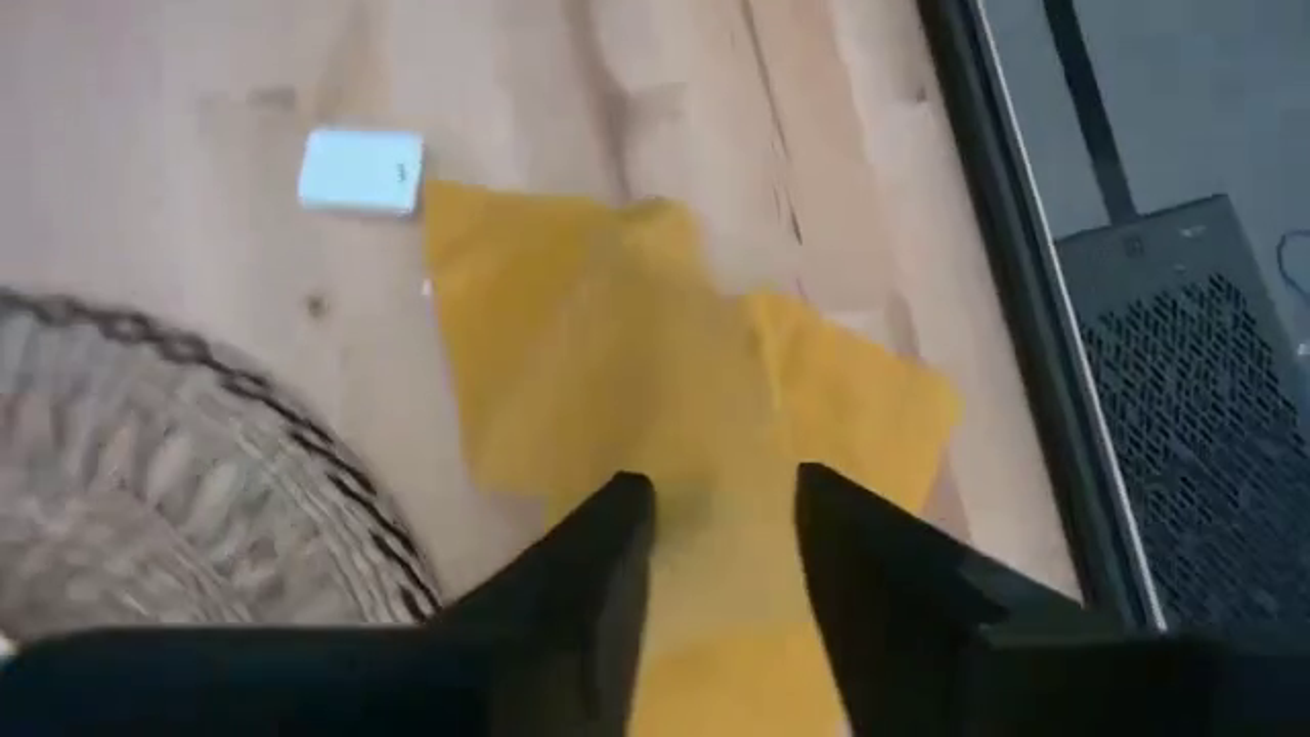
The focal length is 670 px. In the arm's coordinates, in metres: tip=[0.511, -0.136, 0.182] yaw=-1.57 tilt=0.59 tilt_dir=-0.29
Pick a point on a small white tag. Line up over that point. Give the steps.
Small white tag: pixel (363, 168)
Spot straight below the gripper: (604, 498)
Gap right in the picture ≈ -0.108 m
Gap up in the picture ≈ 0.136 m
Picture right, in the arm's axes = (cos(yaw), sin(yaw)) = (cos(-1.57), sin(-1.57)) = (0.001, -1.000)
Picture up, in the arm's axes = (-sin(yaw), cos(yaw)) = (1.000, 0.001)
Move = gap right × picture right + gap up × picture up = -0.108 × (0.001, -1.000) + 0.136 × (1.000, 0.001) = (0.136, 0.108) m
New position = tip + move = (0.511, -0.136) + (0.136, 0.108) = (0.647, -0.028) m
Distance to move = √(0.136² + 0.108²) = 0.174 m
Lined up before the move (within 0.02 m)? 0.174 ≥ 0.02, so no
